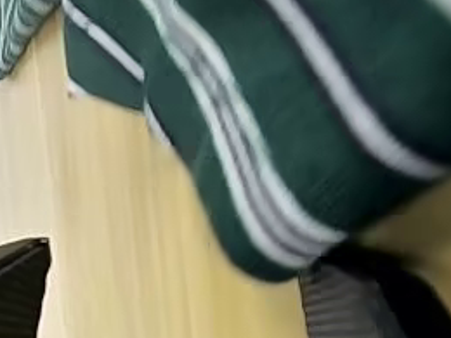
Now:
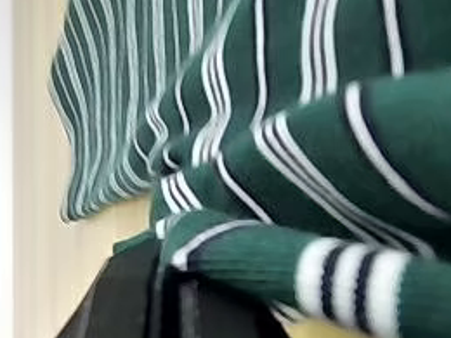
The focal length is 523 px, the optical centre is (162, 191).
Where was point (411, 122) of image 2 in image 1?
moved
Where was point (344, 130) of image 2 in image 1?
moved
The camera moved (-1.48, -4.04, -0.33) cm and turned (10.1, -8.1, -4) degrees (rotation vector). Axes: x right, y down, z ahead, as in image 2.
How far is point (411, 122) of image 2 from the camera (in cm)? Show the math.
In image 1: it moved, so can't triangulate
Depth by eye ≈ 7.1 cm
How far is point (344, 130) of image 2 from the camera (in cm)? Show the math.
In image 1: it moved, so can't triangulate
Depth by eye ≈ 8.0 cm
